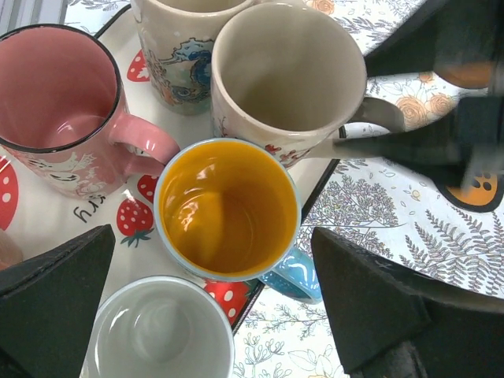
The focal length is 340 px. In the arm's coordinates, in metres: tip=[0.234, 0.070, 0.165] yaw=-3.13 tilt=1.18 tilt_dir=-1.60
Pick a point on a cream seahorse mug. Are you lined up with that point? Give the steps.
Cream seahorse mug: at (289, 74)
Where the gripper would land, going straight down: (195, 266)
Gap right in the image ≈ 0.065 m
Gap up in the image ≈ 0.137 m
Image right, in the arm's axes = (cos(yaw), sin(yaw)) = (cos(-3.13), sin(-3.13)) = (-1.000, -0.012)
Image up, in the arm's axes = (-sin(yaw), cos(yaw)) = (0.012, -1.000)
Move = gap right * image right + gap up * image up = 0.065 * (-1.000, -0.012) + 0.137 * (0.012, -1.000) = (-0.063, -0.138) m
Target = tip + move = (0.234, 0.070) + (-0.063, -0.138) = (0.171, -0.068) m
Length of the move = sqrt((-0.063)^2 + (-0.138)^2) = 0.152 m
Lined up (within 0.02 m)? 0.152 >= 0.02, so no
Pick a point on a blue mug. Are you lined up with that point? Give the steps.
Blue mug: at (227, 202)
Where the gripper would land, going straight down: (195, 266)
Gap right in the image ≈ 0.026 m
Gap up in the image ≈ 0.054 m
Image right, in the arm's axes = (cos(yaw), sin(yaw)) = (cos(-3.13), sin(-3.13)) = (-1.000, -0.012)
Image up, in the arm's axes = (-sin(yaw), cos(yaw)) = (0.012, -1.000)
Move = gap right * image right + gap up * image up = 0.026 * (-1.000, -0.012) + 0.054 * (0.012, -1.000) = (-0.025, -0.054) m
Target = tip + move = (0.234, 0.070) + (-0.025, -0.054) = (0.209, 0.016) m
Length of the move = sqrt((-0.025)^2 + (-0.054)^2) = 0.060 m
Lined up (within 0.02 m)? 0.060 >= 0.02, so no
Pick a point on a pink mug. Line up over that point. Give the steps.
Pink mug: at (48, 106)
Where the gripper would land, going straight down: (195, 266)
Gap right in the image ≈ -0.120 m
Gap up in the image ≈ 0.116 m
Image right, in the arm's axes = (cos(yaw), sin(yaw)) = (cos(-3.13), sin(-3.13)) = (-1.000, -0.012)
Image up, in the arm's axes = (-sin(yaw), cos(yaw)) = (0.012, -1.000)
Move = gap right * image right + gap up * image up = -0.120 * (-1.000, -0.012) + 0.116 * (0.012, -1.000) = (0.121, -0.115) m
Target = tip + move = (0.234, 0.070) + (0.121, -0.115) = (0.355, -0.045) m
Length of the move = sqrt(0.121^2 + (-0.115)^2) = 0.167 m
Already lined up (within 0.02 m)? 0.167 >= 0.02, so no
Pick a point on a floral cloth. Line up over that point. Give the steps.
Floral cloth: at (482, 251)
Where the gripper would land, going straight down: (195, 266)
Gap right in the image ≈ 0.283 m
Gap up in the image ≈ 0.018 m
Image right, in the arm's axes = (cos(yaw), sin(yaw)) = (cos(-3.13), sin(-3.13)) = (-1.000, -0.012)
Image up, in the arm's axes = (-sin(yaw), cos(yaw)) = (0.012, -1.000)
Move = gap right * image right + gap up * image up = 0.283 * (-1.000, -0.012) + 0.018 * (0.012, -1.000) = (-0.283, -0.021) m
Target = tip + move = (0.234, 0.070) + (-0.283, -0.021) = (-0.049, 0.049) m
Length of the move = sqrt((-0.283)^2 + (-0.021)^2) = 0.284 m
Already lined up (within 0.02 m)? 0.284 >= 0.02, so no
